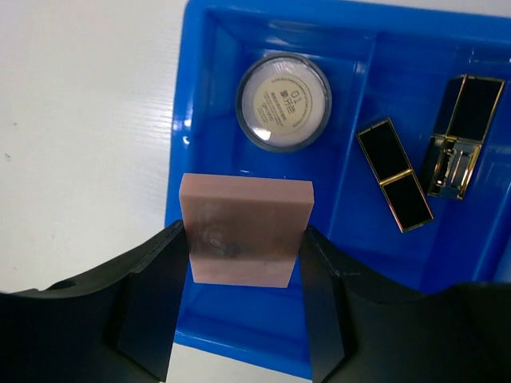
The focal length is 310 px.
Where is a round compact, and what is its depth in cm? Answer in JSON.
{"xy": [283, 101], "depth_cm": 19.5}
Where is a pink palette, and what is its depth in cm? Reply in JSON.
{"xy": [245, 219], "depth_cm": 12.9}
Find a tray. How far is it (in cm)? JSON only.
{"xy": [179, 152], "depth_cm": 16.3}
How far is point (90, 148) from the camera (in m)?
0.27
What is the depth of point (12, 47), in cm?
25.7
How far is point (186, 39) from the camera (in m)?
0.15
